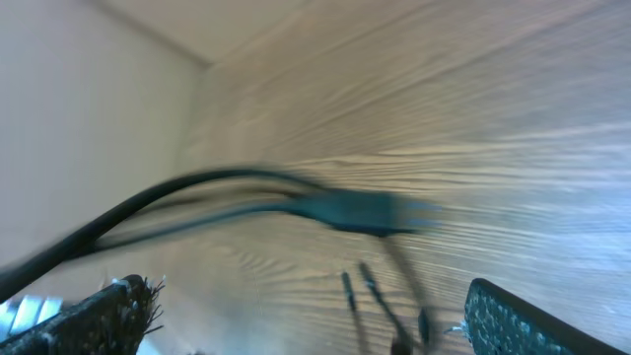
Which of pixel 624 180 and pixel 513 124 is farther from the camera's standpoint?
pixel 513 124

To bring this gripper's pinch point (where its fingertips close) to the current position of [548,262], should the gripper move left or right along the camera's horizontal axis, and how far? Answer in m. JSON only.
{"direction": "right", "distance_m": 0.190}

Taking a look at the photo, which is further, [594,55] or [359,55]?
[359,55]

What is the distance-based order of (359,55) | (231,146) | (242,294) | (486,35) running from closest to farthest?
(486,35) → (359,55) → (242,294) → (231,146)

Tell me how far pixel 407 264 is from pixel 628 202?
186 millimetres

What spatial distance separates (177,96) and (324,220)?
777 millimetres

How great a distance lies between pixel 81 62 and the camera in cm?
84.5

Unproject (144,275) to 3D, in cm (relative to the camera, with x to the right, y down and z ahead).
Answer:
(-48.5, 28.8, 91.6)

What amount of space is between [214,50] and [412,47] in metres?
0.712

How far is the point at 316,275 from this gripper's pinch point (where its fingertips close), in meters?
0.352

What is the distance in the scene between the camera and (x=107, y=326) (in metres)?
0.073

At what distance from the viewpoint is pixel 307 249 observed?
0.460m

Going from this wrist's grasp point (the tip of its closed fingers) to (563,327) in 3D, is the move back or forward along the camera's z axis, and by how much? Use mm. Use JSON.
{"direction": "back", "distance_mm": 30}

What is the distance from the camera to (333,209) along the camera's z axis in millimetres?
445

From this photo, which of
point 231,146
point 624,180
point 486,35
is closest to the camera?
point 624,180

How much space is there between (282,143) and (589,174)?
0.439 metres

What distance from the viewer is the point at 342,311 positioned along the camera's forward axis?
385mm

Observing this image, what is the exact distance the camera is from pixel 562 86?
0.284 m

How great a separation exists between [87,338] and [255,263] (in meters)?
0.489

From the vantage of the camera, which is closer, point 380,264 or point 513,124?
point 513,124

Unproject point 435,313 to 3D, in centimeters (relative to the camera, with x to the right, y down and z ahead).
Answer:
(11.8, 13.3, 30.7)

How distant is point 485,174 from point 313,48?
415 mm

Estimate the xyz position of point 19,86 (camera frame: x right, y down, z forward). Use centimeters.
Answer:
(-70.9, -21.6, 76.7)

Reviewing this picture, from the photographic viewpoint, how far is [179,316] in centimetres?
68.4

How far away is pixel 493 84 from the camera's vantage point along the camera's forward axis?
33.2 centimetres

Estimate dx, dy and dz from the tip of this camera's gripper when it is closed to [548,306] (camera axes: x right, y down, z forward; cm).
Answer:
(18.4, 6.7, 15.2)

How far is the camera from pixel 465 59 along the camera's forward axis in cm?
36.3
